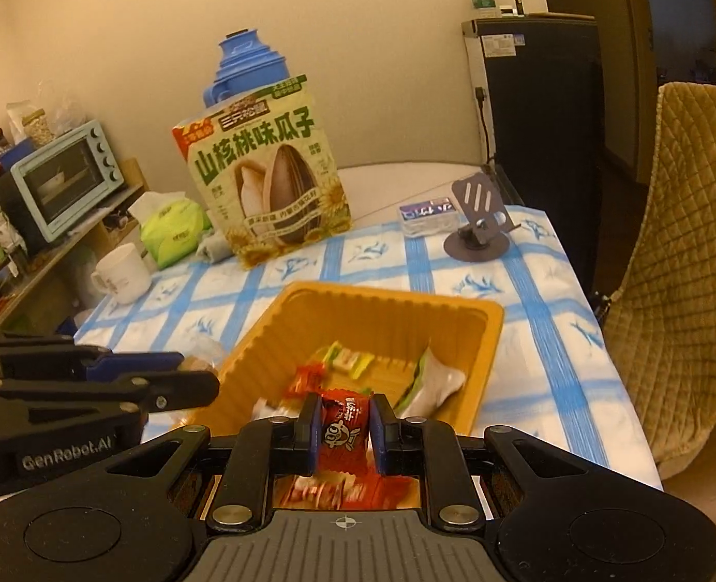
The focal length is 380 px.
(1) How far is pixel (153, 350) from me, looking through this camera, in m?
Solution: ~0.474 m
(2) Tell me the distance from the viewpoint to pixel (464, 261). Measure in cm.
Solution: ~47.2 cm
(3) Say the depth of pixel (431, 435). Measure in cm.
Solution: ~8.8 cm
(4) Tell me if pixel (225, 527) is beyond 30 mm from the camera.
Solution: yes
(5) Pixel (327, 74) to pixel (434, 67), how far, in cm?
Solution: ~32.0 cm
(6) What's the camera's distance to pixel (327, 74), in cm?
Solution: ~103.9 cm
